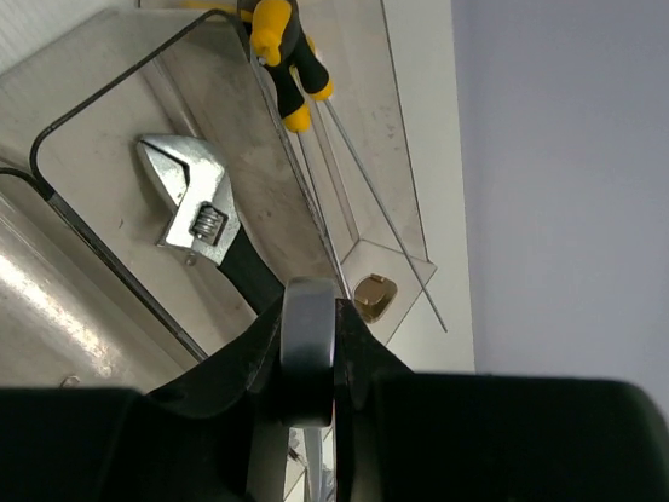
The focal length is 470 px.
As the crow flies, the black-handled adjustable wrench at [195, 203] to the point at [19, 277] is 7.2cm.
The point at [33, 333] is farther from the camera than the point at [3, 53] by 3.6cm.
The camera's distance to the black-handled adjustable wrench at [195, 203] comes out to 20.5cm.
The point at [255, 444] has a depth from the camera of 8.1cm.
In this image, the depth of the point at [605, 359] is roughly 62.1cm.
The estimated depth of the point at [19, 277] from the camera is 17.5cm.
